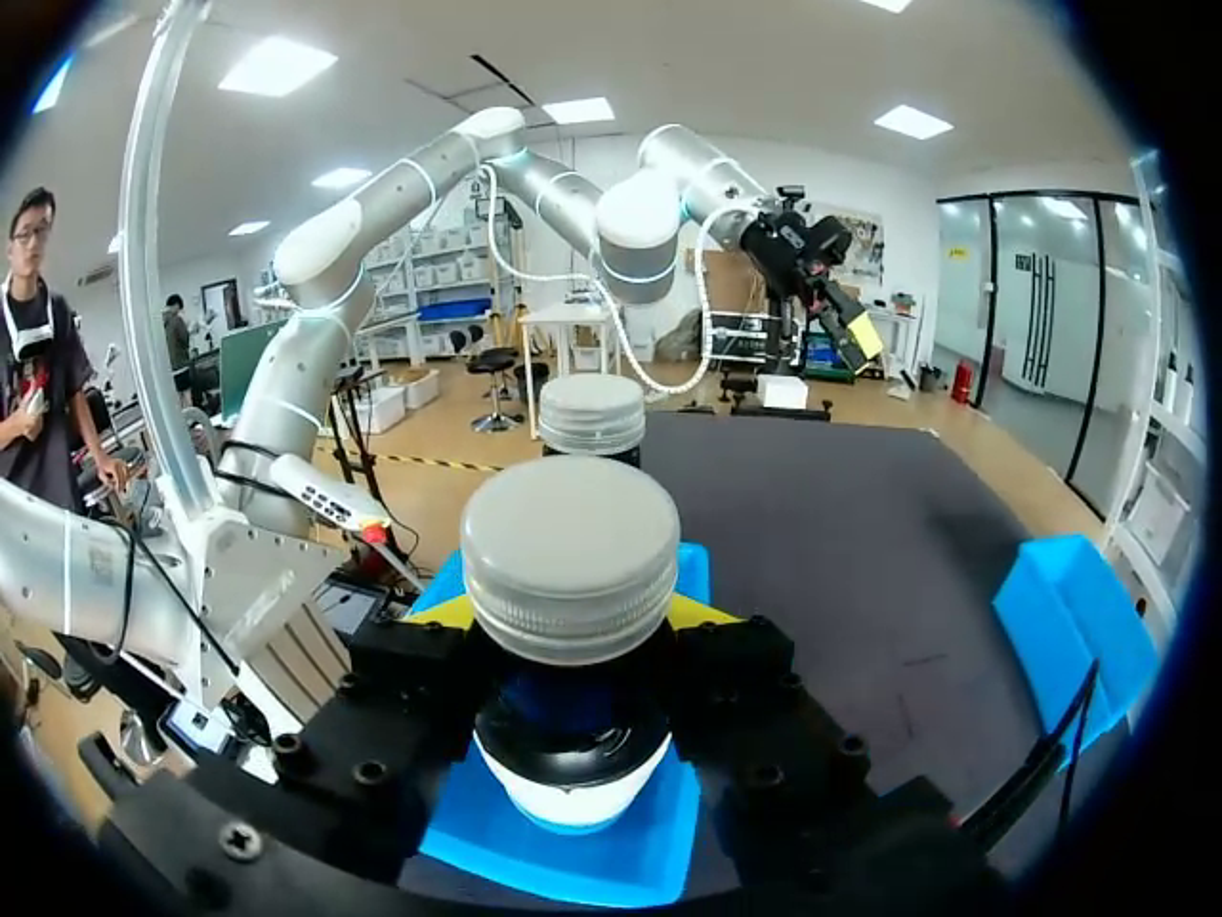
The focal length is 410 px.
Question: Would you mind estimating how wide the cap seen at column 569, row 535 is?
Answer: Approx. 4.0 centimeters.

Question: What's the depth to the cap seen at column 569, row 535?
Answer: Approx. 7.5 centimeters.

